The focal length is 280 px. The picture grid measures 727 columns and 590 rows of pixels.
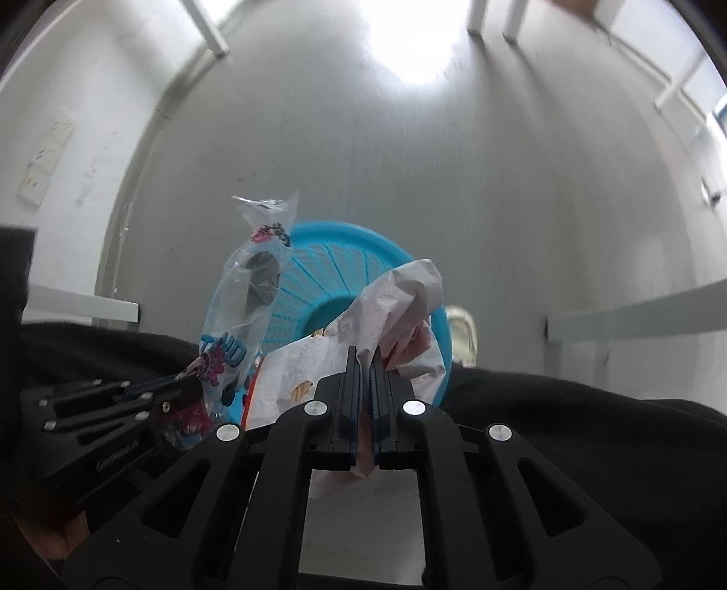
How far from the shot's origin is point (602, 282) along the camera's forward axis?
1.513 feet

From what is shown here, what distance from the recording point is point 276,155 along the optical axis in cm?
58.7

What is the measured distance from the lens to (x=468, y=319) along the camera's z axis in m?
0.46

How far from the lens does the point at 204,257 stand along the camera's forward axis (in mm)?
561

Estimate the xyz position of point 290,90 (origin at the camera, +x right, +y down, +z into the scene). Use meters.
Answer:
(-0.205, -0.556, 0.625)

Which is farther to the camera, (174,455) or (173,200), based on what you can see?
(173,200)

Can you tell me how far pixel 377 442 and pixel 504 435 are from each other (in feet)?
0.12

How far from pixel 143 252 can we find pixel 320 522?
79.9 centimetres

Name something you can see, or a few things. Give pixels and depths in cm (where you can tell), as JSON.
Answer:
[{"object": "basket", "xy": [336, 236], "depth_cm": 28.7}, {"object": "wrapper", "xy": [245, 282]}, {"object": "crumpled white paper bag", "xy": [400, 290], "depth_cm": 13.4}]

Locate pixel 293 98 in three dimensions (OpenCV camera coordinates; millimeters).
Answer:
(-189, -519, 618)

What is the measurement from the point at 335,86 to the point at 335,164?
280 mm

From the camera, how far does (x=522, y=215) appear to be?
0.51 m

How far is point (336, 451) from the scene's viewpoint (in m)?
0.07

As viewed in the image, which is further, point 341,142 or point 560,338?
point 341,142

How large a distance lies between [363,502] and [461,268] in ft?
1.65

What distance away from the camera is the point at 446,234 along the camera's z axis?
515mm

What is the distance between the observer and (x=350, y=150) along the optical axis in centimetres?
57.0

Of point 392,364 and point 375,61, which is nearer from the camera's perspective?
point 392,364
